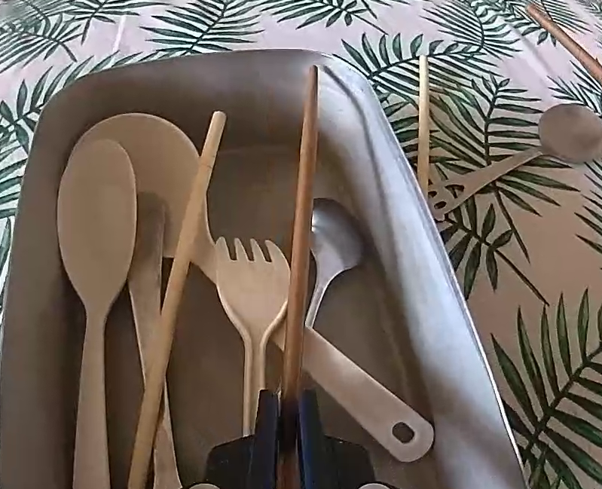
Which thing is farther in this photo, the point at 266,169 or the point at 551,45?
the point at 551,45

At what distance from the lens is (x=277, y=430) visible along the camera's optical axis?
0.100 metres

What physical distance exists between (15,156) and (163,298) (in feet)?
0.409

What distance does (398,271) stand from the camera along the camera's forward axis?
0.157 meters

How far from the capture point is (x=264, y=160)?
205mm

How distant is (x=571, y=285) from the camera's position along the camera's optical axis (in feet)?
0.620

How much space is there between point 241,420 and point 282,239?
0.073 meters

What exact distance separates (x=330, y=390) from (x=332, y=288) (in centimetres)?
4.7

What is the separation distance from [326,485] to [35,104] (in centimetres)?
25.3

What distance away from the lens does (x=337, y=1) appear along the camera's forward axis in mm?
318

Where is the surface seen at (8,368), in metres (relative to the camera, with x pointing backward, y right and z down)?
(-0.096, -0.073, 0.029)

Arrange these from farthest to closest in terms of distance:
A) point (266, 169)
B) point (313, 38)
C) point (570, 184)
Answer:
point (313, 38)
point (570, 184)
point (266, 169)

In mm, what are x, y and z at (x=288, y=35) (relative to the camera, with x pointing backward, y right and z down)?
(-280, -7, -137)

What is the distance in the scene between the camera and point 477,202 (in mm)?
210

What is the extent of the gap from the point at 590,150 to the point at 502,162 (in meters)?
0.067

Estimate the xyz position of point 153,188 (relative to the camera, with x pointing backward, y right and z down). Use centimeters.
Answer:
(-16.7, -5.5, -2.2)

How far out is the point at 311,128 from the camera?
0.561ft

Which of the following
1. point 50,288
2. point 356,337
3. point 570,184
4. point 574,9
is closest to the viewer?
point 50,288

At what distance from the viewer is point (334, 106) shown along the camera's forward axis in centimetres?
18.2

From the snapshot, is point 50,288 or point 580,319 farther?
point 580,319

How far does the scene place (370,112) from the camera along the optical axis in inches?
6.37

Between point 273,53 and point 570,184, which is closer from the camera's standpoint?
point 273,53

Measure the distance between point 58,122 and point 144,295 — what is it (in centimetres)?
7.3
